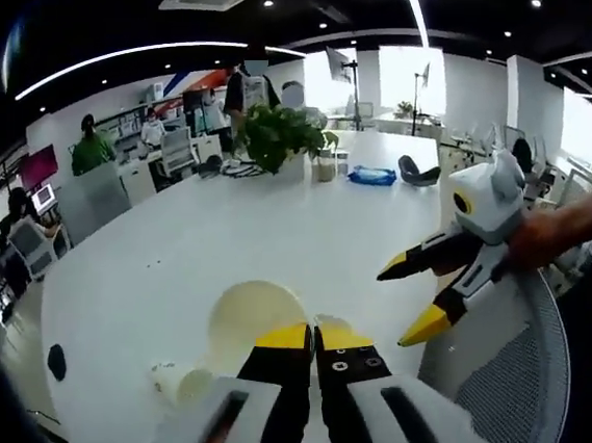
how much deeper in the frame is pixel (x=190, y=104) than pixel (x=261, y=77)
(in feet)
around 5.5ft
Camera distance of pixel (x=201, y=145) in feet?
around 9.1ft
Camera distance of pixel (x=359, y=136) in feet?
around 5.1ft
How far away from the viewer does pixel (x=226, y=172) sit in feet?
around 3.4ft
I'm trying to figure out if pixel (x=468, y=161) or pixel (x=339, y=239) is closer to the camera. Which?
pixel (x=339, y=239)
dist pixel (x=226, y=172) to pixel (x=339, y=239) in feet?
around 2.5ft
